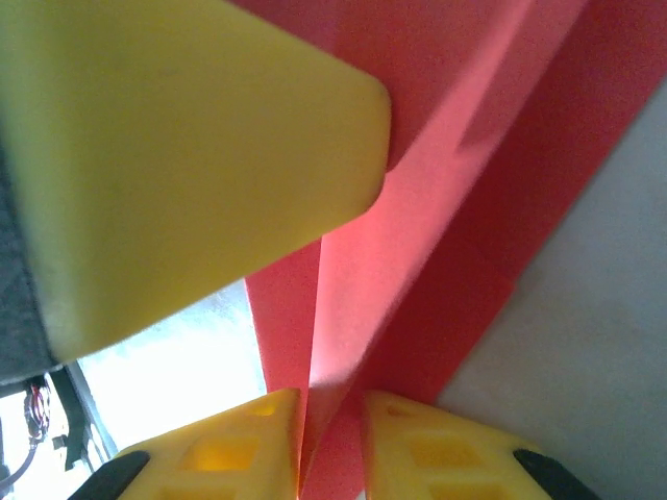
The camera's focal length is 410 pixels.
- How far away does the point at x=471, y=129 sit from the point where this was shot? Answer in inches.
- Its depth is about 2in.
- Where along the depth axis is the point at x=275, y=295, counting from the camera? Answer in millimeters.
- Around 95mm.
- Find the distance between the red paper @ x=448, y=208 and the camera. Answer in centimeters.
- I'd estimate 6cm.
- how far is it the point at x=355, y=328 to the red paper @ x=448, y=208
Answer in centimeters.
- approx 3cm
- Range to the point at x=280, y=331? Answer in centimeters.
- I'd say 10cm.
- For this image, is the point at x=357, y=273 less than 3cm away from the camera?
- No.
